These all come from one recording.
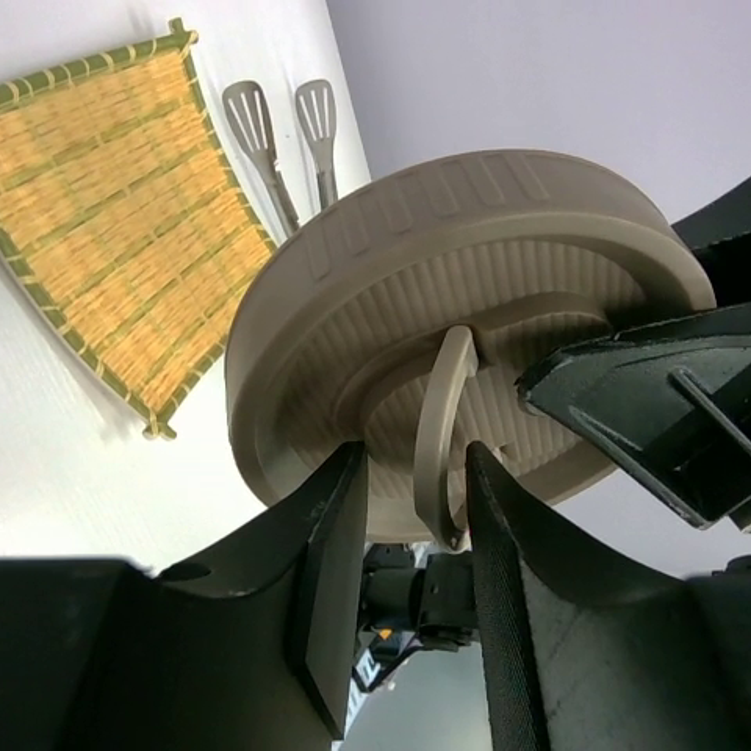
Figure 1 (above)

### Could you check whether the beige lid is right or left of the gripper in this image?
right

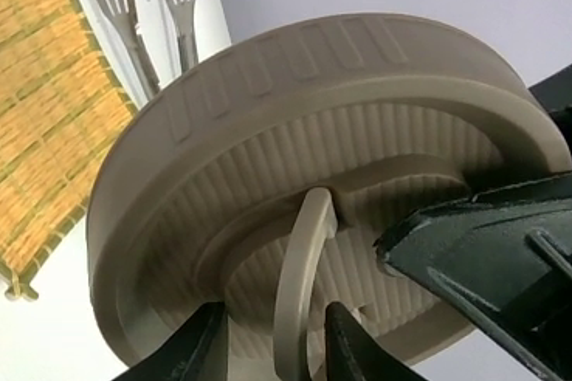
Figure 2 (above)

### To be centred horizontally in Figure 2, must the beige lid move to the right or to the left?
left

